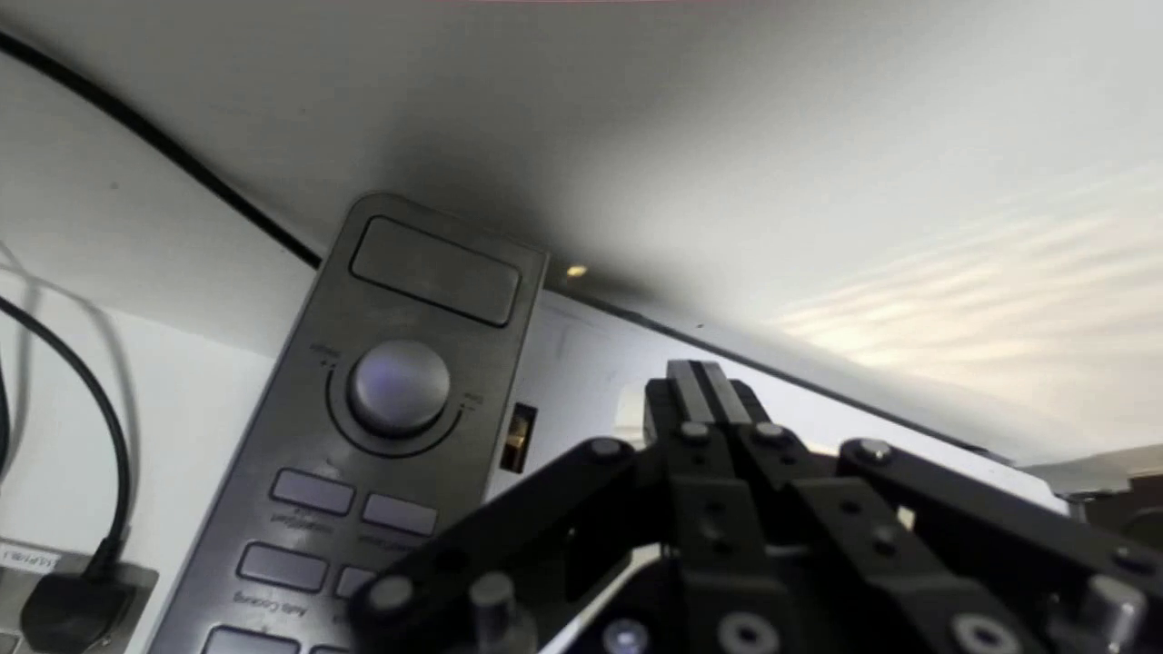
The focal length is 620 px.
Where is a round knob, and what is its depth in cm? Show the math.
Pixel: (397, 387)
Endpoints: (348, 388), (449, 388)
Apparent span = 449 − 348 = 101 px
Real span ≈ 3.2 cm
Depth = focal length × real span / apparent span = 620 × 3.2 / 101 = 19.6 cm
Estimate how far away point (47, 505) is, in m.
0.415
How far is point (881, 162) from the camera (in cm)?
19.9
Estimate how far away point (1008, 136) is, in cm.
18.1
